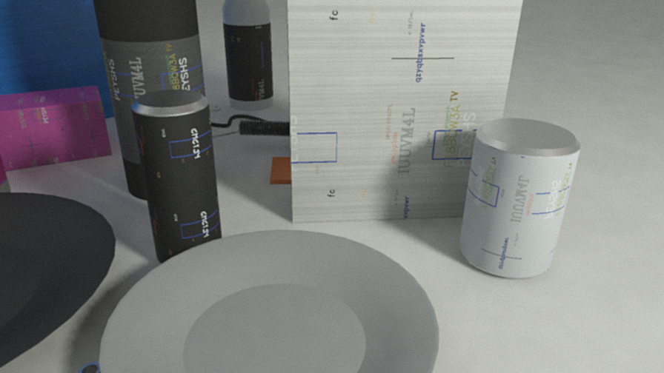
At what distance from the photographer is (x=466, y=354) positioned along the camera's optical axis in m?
0.323

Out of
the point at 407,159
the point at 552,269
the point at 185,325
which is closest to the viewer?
the point at 185,325

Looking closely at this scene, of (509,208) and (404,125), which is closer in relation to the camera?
(509,208)

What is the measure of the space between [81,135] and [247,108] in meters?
0.250

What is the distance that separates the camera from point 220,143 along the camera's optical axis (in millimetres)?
640

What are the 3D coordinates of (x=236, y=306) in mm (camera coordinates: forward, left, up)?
(356, 67, -84)

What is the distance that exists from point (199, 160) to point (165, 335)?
12.2 cm

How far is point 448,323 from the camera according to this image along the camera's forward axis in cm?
34.9

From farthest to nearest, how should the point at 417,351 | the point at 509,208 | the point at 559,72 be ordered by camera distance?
the point at 559,72 → the point at 509,208 → the point at 417,351

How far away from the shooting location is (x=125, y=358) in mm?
291

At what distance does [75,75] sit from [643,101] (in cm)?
87.2

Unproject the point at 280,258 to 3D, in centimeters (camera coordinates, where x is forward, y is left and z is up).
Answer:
(39.3, 4.0, -5.6)

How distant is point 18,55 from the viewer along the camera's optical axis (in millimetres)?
610

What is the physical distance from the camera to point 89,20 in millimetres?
662

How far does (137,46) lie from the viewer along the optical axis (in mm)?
433

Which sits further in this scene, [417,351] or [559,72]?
[559,72]

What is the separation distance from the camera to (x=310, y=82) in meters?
0.408

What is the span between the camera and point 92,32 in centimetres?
66.9

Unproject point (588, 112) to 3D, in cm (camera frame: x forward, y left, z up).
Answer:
(78.0, -39.6, 11.5)

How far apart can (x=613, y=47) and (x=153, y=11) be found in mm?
1199

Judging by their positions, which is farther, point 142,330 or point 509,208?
point 509,208

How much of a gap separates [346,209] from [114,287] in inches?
8.02

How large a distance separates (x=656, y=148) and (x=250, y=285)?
56.4 cm
